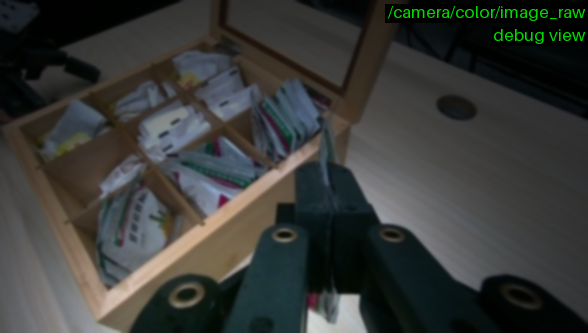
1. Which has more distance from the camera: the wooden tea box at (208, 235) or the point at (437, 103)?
The point at (437, 103)
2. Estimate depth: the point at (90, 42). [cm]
51.9 cm
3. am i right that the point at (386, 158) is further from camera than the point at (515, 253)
Yes
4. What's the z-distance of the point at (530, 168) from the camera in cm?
32.6 cm
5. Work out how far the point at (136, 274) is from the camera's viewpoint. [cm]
18.8 cm
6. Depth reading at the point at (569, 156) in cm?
33.6 cm
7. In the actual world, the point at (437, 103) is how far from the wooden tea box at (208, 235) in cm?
34.6 cm
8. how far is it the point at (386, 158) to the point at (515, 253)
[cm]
14.6 cm
